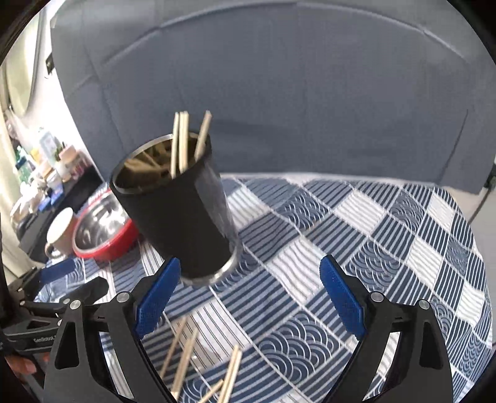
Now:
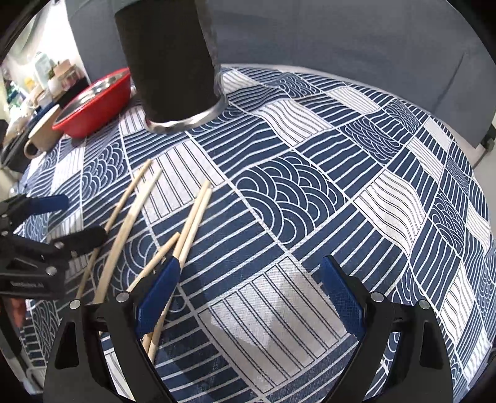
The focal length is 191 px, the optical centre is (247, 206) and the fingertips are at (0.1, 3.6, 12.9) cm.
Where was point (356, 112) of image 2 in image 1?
[362, 235]
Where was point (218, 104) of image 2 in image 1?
[235, 256]
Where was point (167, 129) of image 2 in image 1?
[193, 282]
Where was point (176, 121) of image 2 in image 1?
[200, 277]
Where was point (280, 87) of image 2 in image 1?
[290, 220]
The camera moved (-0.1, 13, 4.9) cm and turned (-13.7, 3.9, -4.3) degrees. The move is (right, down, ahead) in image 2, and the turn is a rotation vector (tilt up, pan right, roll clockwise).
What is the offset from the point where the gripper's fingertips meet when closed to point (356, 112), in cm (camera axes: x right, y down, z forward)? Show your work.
In image 1: (362, 235)
Lens distortion: too large to triangulate
Estimated depth ≈ 21.8 cm
Right of the camera ≈ 15.8 cm
Down from the camera ≈ -13.5 cm
Offset = (right, down, depth) - fingertips = (15.8, -13.5, 21.8) - (0.1, 3.6, 12.9) = (15.7, -17.1, 8.9) cm
Is that point where the fingertips would close? no
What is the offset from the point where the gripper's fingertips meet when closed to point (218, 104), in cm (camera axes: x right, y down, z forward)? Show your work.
In image 1: (235, 256)
Lens distortion: too large to triangulate
Estimated depth ≈ 20.9 cm
Right of the camera ≈ -3.6 cm
Down from the camera ≈ -12.6 cm
Offset = (right, down, depth) - fingertips = (-3.6, -12.6, 20.9) - (0.1, 3.6, 12.9) = (-3.7, -16.2, 8.0) cm
Is that point where the fingertips would close? no
